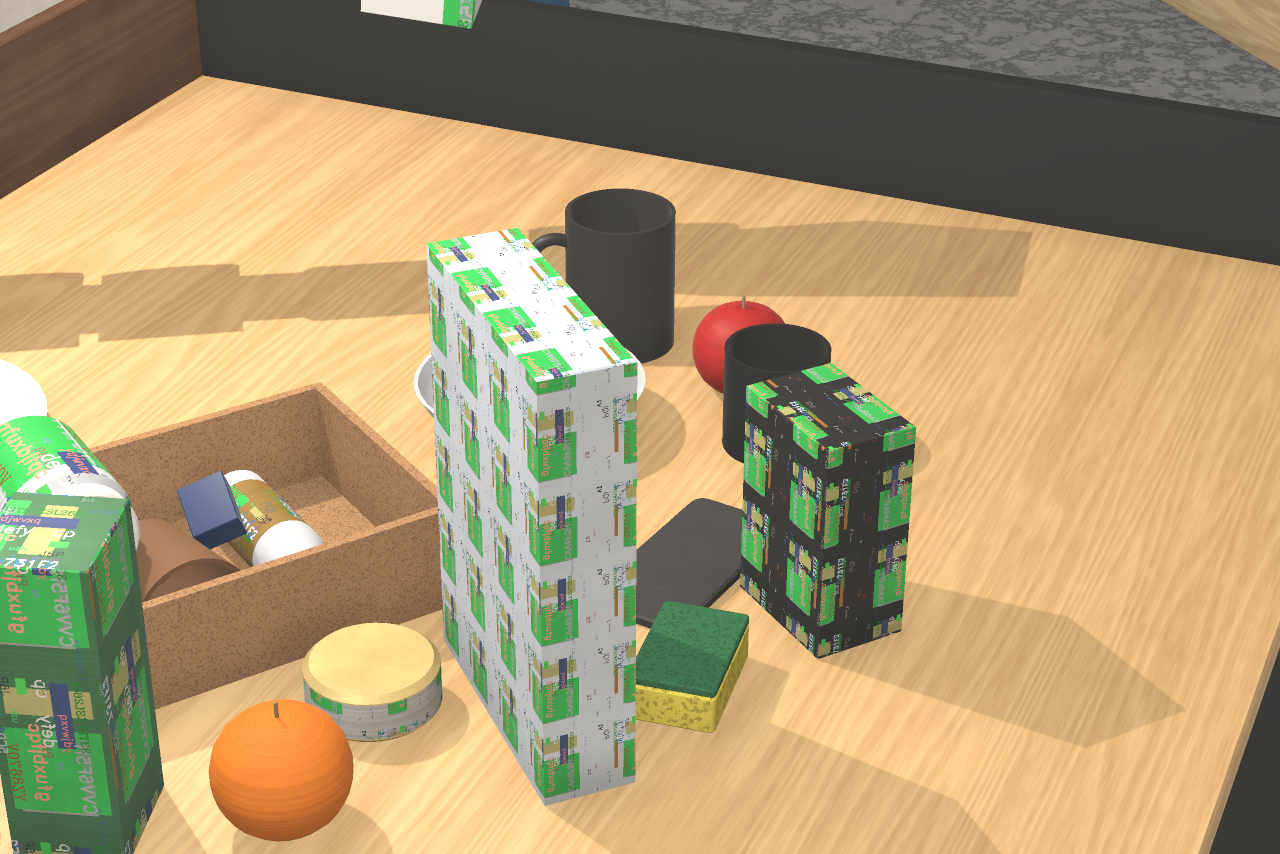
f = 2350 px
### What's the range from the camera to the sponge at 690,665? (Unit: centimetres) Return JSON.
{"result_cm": 145}

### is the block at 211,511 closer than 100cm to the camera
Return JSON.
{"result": false}

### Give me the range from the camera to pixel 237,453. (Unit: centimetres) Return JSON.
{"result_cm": 165}

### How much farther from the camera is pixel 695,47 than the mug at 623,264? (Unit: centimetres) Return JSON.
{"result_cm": 34}

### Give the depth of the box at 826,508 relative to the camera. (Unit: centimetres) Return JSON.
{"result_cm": 145}

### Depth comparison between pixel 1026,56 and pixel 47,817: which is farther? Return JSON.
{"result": "pixel 1026,56"}

